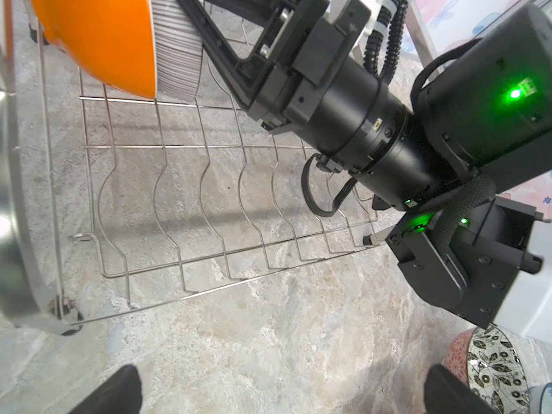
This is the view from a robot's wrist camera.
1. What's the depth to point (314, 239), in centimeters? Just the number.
33.3
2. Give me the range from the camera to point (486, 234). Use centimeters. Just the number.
18.0
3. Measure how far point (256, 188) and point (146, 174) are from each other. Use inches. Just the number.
4.2
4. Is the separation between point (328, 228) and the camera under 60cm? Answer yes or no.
Yes
